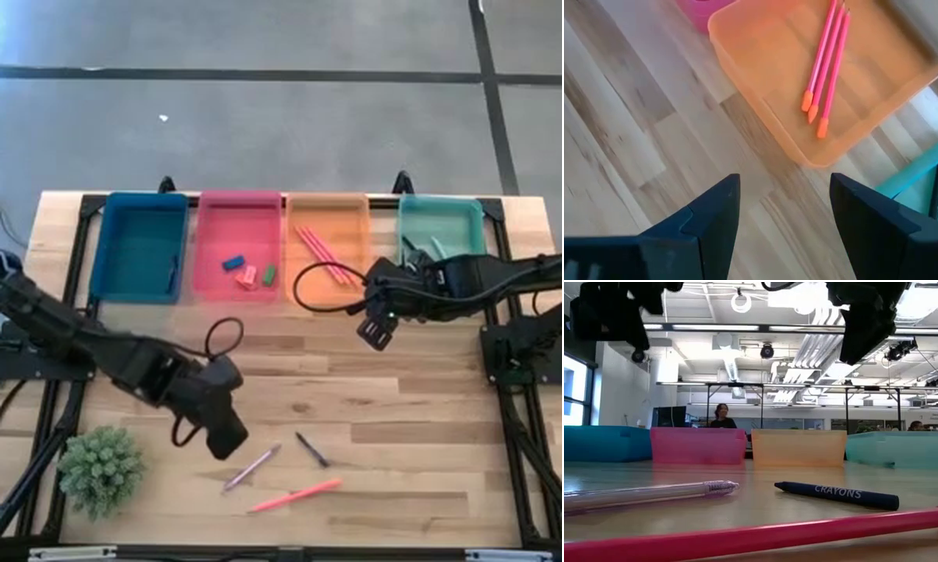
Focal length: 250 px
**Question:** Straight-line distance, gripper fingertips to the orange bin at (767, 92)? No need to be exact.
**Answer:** 22 cm

